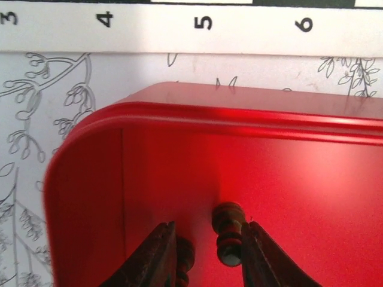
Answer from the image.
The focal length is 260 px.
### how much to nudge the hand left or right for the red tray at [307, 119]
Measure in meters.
Something like 0.020 meters right.

